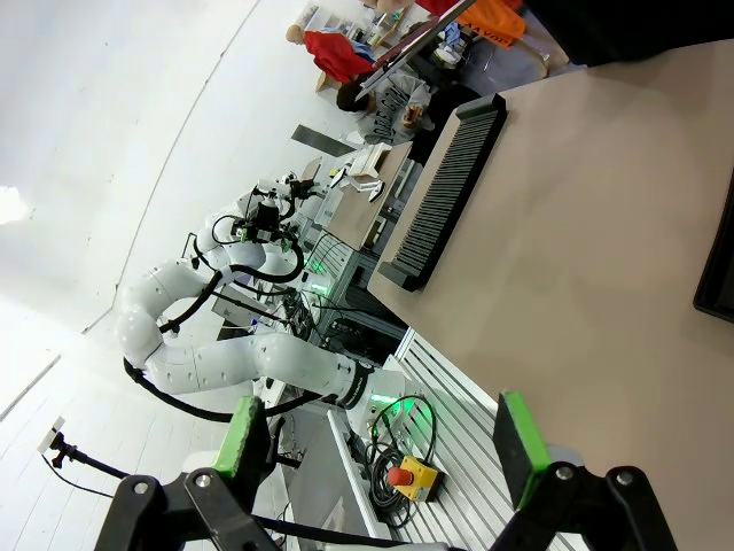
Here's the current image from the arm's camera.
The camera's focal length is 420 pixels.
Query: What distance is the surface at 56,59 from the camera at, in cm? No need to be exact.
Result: I'd say 368cm.
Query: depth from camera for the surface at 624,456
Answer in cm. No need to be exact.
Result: It's 33cm away.
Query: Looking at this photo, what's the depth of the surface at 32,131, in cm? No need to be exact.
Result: 382cm from the camera.
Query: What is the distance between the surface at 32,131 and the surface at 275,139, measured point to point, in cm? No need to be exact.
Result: Best guess: 342cm.
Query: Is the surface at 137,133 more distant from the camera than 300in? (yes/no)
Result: No
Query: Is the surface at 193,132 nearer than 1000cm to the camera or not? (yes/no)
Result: Yes
